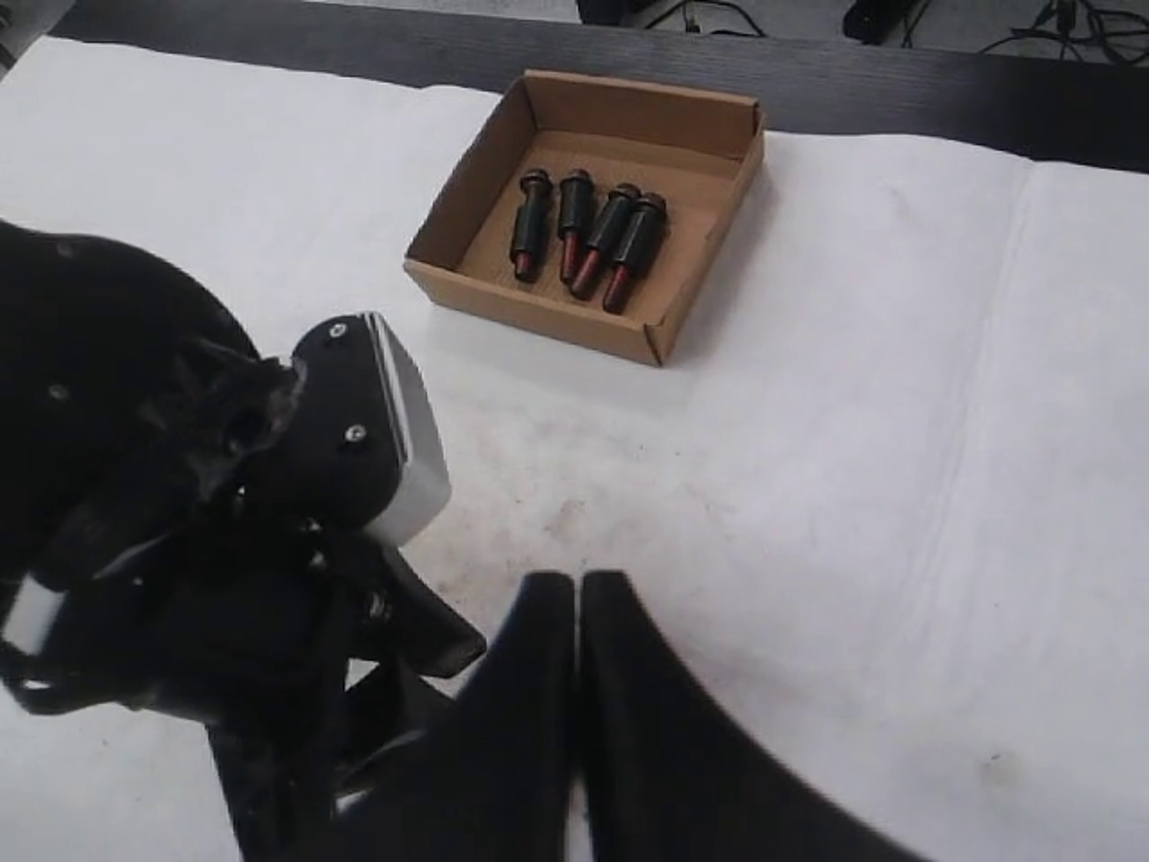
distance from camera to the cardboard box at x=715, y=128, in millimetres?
500 mm
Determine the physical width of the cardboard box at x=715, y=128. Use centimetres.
16.4 cm
